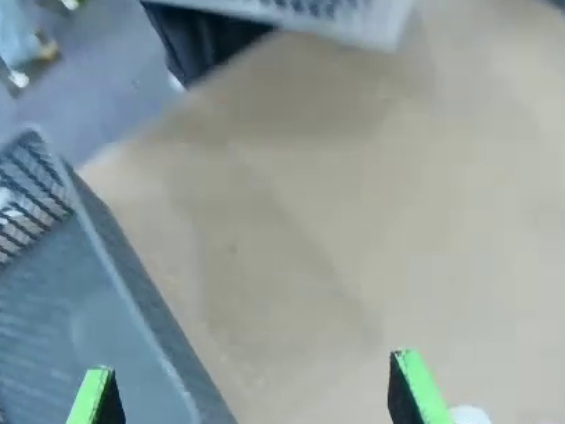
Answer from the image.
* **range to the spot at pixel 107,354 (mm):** 425
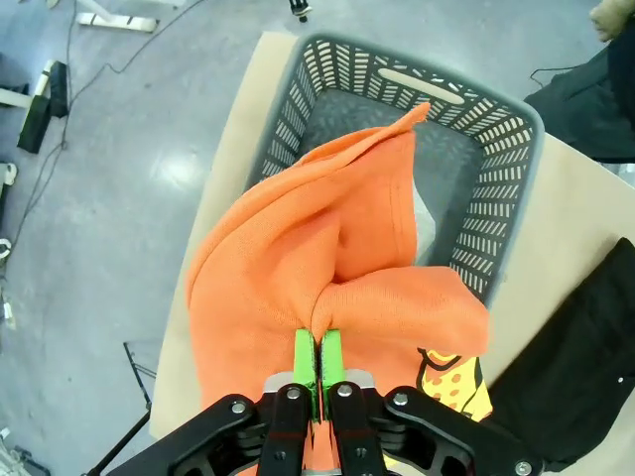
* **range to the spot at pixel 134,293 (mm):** 1367
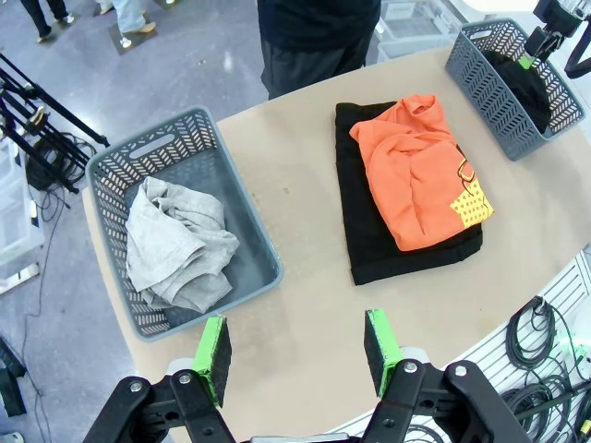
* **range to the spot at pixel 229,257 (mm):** 503
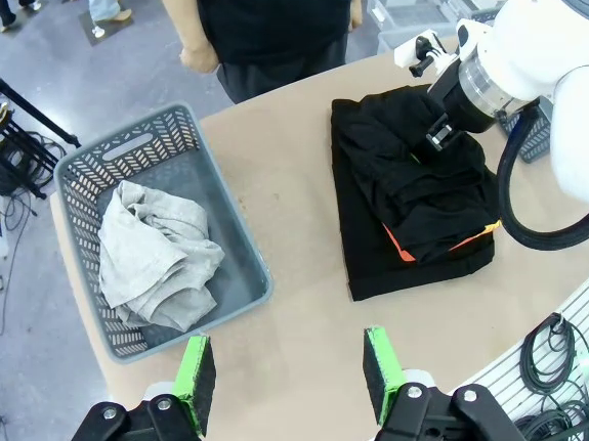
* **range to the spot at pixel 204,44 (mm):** 741
